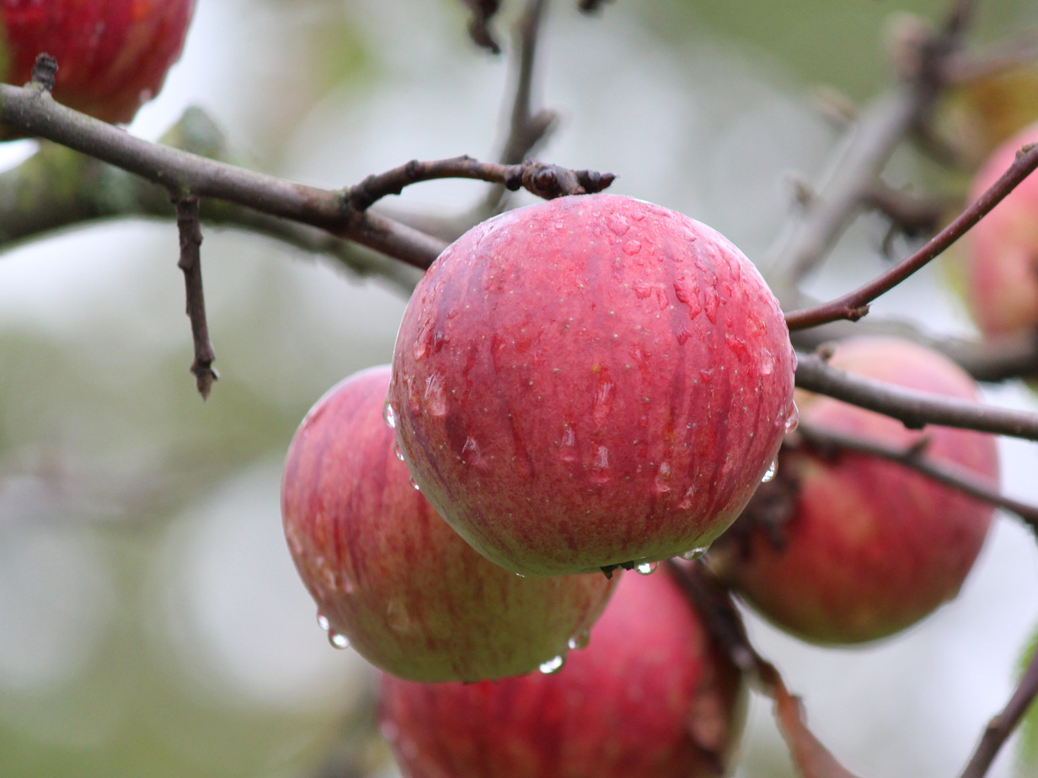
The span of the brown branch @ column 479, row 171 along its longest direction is 4.3 centimetres.
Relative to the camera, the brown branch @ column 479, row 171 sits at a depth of 29.4 centimetres.
